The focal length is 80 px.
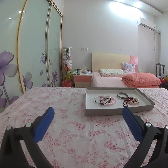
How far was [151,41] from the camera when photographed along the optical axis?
1.915 meters

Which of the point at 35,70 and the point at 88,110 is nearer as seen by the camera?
the point at 88,110

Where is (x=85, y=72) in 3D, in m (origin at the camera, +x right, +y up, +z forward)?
(0.033, 0.306, 2.164)

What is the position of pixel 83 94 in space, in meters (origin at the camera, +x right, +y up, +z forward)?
(-0.001, -0.058, 0.470)

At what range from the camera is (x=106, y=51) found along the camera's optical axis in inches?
85.67

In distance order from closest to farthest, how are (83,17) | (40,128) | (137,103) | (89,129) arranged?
1. (40,128)
2. (89,129)
3. (137,103)
4. (83,17)

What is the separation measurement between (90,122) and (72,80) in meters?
2.027

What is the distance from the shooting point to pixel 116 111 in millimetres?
279

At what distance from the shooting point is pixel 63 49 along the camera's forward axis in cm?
208.0

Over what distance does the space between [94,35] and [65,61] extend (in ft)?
3.614

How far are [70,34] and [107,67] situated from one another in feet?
4.784

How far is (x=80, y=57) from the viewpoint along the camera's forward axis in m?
2.264

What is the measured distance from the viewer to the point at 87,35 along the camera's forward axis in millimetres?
2051

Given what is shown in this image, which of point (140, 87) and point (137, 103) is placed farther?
point (140, 87)

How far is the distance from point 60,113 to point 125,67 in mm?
2282

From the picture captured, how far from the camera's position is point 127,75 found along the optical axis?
1393 millimetres

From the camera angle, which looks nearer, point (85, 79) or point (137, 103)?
point (137, 103)

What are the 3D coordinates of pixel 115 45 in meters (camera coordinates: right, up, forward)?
(0.904, 1.149, 2.100)

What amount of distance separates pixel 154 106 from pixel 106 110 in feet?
0.907

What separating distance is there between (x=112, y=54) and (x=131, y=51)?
0.719 metres

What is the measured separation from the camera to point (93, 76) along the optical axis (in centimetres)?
199.5

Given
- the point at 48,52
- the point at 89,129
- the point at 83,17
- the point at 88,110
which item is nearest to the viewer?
the point at 89,129

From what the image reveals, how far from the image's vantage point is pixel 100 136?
0.661 feet
